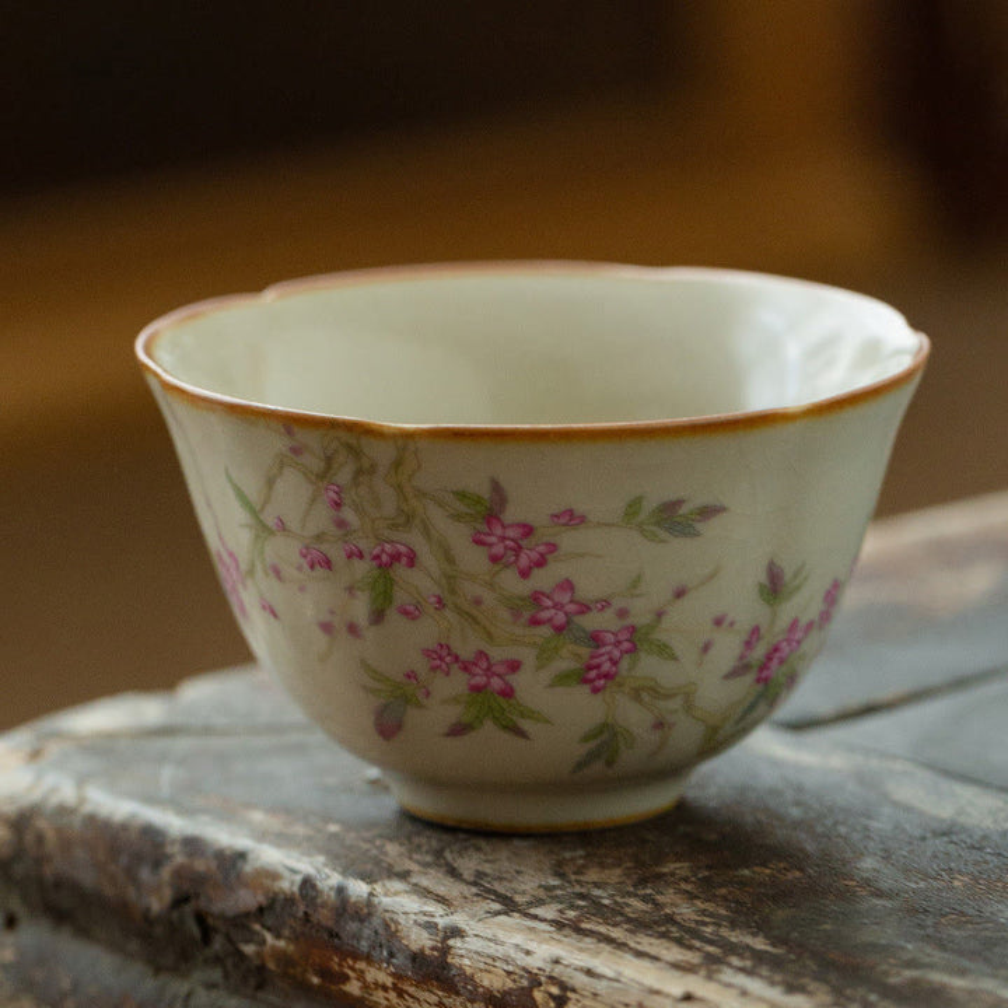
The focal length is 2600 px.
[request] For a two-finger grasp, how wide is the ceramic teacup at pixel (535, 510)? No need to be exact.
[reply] 7 cm
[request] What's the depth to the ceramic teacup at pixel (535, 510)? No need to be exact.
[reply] 26 cm
